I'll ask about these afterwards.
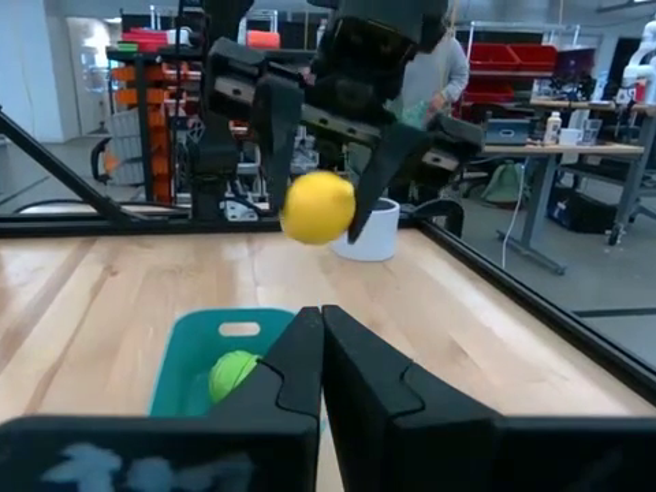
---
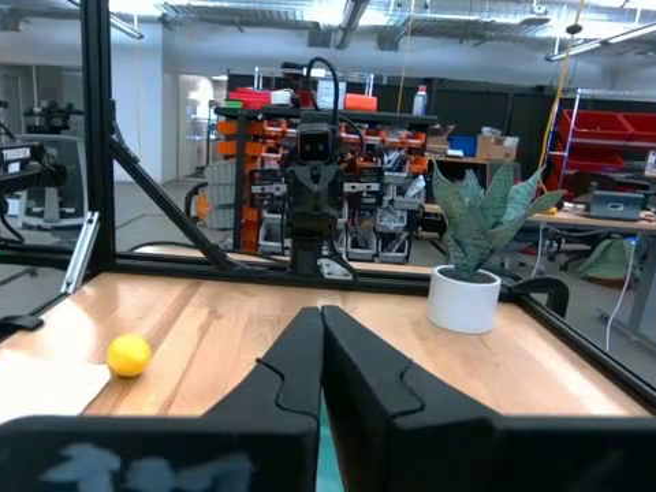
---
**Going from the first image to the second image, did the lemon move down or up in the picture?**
Down

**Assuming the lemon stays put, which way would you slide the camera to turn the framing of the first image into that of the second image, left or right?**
Right

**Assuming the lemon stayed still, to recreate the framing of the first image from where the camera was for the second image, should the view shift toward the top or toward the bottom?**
Toward the bottom

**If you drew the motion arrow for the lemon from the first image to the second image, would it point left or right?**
Left

